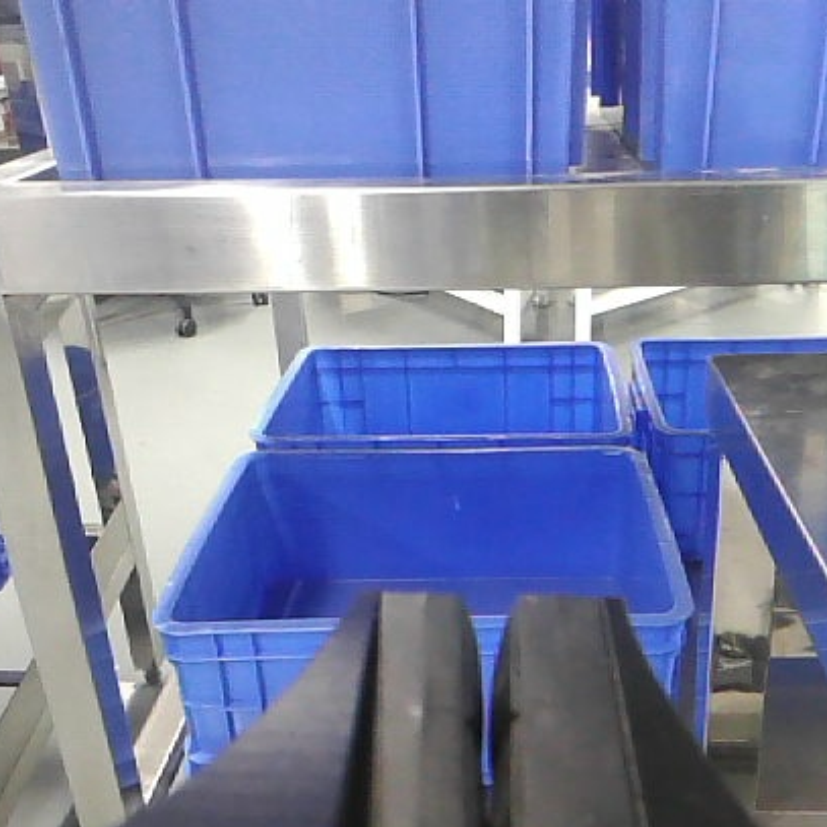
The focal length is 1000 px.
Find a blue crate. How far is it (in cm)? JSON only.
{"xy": [307, 529], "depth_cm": 107.5}
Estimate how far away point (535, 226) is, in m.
0.56
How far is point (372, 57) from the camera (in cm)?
57.4
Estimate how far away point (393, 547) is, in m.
1.08
